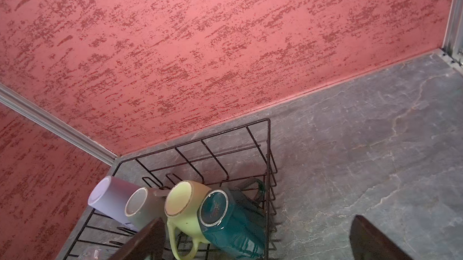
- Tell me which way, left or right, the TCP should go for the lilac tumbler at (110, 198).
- Confirmed: left.
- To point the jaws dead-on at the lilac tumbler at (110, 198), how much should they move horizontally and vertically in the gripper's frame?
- The gripper should go 298 millimetres left and 219 millimetres down.
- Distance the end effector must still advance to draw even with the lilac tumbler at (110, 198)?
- Approx. 216 millimetres.
